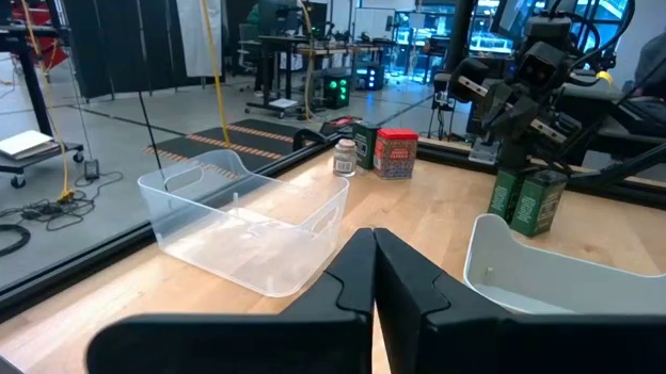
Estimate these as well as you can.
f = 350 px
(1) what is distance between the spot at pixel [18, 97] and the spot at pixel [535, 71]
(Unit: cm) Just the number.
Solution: 398.7
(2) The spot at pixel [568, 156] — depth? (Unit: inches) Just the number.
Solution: 34.1
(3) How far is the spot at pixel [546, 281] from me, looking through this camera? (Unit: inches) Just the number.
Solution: 12.9
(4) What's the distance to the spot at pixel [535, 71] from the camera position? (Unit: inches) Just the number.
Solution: 17.9
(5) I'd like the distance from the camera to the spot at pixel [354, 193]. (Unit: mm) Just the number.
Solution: 551
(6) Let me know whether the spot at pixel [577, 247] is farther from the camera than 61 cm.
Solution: no
